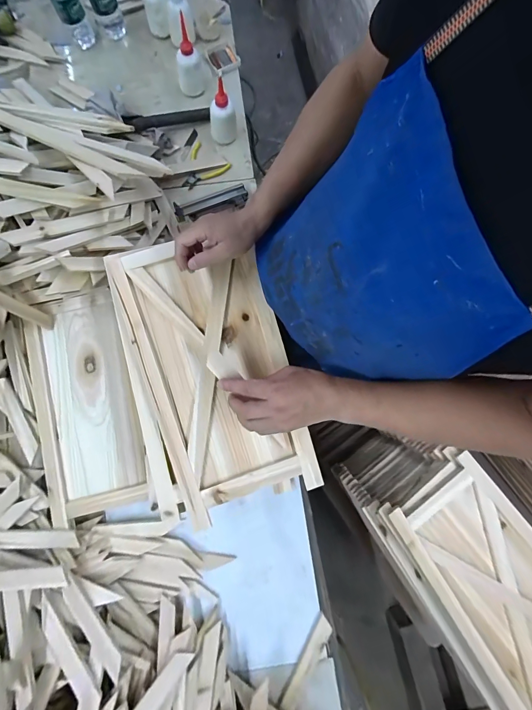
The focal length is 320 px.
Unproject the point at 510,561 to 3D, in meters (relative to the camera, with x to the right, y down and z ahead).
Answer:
(0.459, 0.376, 0.710)

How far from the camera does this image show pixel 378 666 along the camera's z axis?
1390 millimetres

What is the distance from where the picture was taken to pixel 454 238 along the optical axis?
223 millimetres

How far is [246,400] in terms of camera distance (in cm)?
45.7

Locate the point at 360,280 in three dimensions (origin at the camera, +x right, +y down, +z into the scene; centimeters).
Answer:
(8.9, -7.4, 30.3)

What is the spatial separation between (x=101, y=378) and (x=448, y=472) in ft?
2.412

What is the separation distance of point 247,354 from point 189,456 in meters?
0.182

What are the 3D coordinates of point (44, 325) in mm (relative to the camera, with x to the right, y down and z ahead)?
(-465, -68, 646)

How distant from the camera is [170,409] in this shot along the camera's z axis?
532 millimetres

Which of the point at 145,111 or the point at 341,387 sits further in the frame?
the point at 145,111

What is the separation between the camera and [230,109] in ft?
2.086

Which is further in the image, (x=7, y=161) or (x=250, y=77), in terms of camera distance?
(x=250, y=77)

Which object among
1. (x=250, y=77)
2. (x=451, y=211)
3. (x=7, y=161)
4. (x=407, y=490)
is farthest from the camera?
(x=250, y=77)

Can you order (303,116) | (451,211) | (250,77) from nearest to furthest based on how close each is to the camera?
(451,211), (303,116), (250,77)

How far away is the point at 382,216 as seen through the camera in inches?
10.04

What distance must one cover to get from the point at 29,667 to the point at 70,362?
1.574ft

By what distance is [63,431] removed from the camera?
65.0 centimetres

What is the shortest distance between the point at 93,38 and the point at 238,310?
874mm

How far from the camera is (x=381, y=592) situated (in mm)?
1512

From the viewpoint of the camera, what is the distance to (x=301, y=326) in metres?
0.443

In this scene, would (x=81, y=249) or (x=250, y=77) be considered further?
(x=250, y=77)

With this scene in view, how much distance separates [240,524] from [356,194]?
2.145ft

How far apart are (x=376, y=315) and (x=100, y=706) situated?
73.5cm
